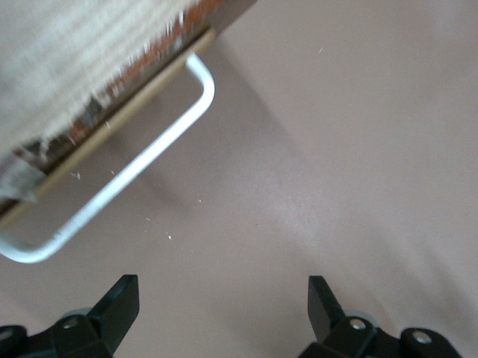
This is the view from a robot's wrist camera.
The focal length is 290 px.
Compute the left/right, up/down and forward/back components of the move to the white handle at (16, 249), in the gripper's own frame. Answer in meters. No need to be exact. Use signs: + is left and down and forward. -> (0.12, -0.02, 0.01)
